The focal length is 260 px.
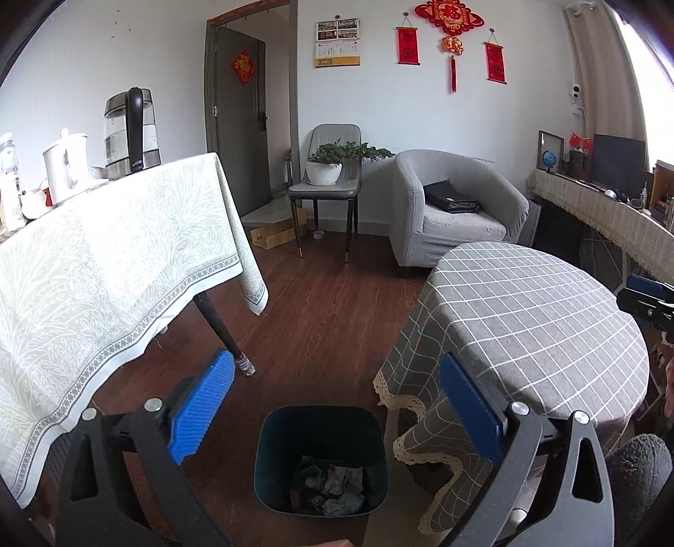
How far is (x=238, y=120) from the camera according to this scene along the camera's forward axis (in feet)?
6.742

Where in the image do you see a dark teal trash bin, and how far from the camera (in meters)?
[322, 454], 0.562 meters

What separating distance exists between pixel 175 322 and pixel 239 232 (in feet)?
2.625

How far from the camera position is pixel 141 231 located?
1.110ft

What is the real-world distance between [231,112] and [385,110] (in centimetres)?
147.0

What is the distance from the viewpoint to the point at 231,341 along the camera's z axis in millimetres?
755

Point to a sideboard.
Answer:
(611, 215)

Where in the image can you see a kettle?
[133, 131]

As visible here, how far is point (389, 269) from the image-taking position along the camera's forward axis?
1467 mm

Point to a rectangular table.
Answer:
(105, 274)

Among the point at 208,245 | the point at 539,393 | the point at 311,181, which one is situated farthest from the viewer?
the point at 311,181

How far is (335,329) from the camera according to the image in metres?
1.053

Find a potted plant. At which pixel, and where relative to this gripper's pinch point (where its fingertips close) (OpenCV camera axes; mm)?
(327, 168), offset (-44, -675, 1285)

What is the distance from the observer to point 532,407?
7.29 inches

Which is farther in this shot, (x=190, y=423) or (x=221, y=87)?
(x=221, y=87)

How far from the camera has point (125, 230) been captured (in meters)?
0.306

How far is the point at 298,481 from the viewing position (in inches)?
20.28

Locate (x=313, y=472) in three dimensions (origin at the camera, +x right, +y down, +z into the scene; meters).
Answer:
(-0.056, 0.508, 0.539)

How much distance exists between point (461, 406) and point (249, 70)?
2962 millimetres

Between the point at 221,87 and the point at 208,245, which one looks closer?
the point at 208,245

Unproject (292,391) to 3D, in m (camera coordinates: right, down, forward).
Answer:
(-0.140, 0.370, 0.789)

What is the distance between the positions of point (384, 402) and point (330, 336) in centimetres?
60.5

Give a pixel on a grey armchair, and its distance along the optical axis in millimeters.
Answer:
(463, 229), 1127 millimeters
